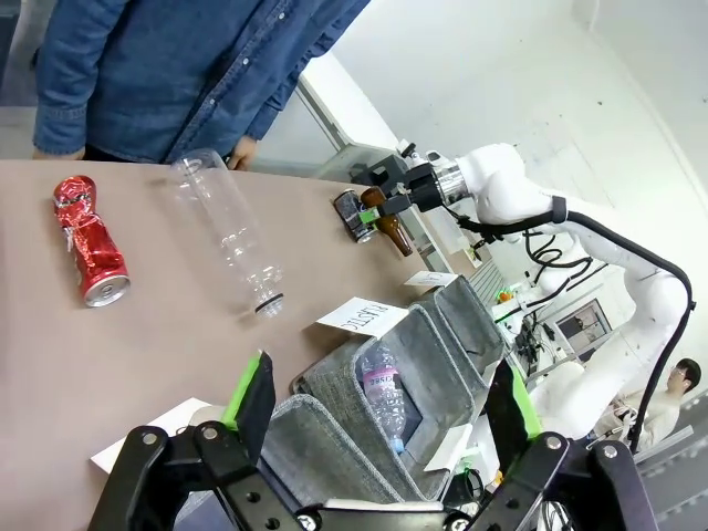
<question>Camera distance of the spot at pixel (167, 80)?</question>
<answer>about 0.493 m</answer>
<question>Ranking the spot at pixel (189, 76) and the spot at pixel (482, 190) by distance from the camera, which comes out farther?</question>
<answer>the spot at pixel (482, 190)</answer>
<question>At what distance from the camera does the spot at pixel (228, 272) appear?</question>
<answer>about 0.522 m</answer>
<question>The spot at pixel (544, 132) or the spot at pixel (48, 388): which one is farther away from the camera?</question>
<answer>the spot at pixel (544, 132)</answer>
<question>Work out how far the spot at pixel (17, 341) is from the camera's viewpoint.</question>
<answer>about 0.258 m</answer>
